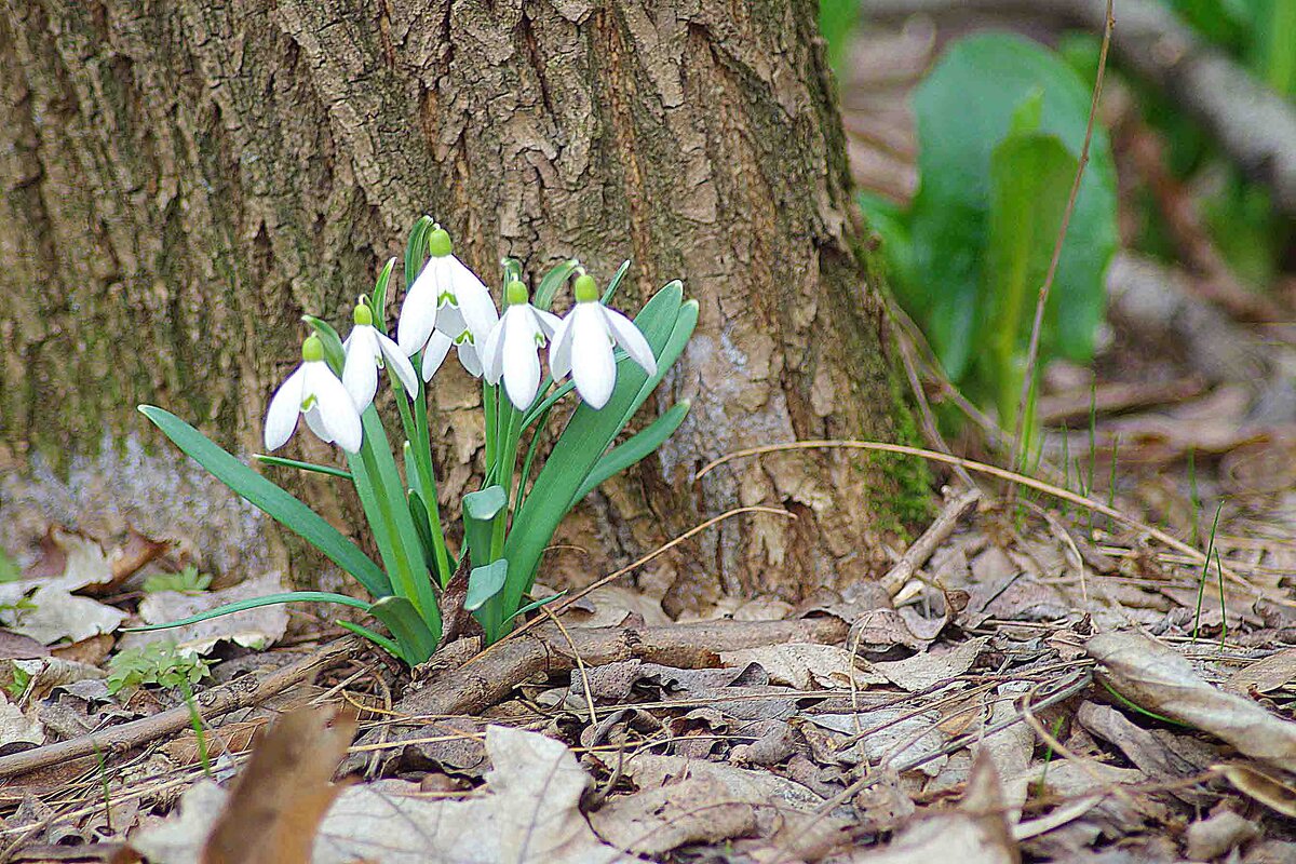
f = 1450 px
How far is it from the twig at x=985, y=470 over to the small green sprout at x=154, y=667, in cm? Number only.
31.5
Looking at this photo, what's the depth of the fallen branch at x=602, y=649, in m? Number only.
0.488
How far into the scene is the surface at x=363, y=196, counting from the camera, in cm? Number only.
51.7
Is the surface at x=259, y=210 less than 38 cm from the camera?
nope
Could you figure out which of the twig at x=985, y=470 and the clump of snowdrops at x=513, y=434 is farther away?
twig
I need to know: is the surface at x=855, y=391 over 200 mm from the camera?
yep
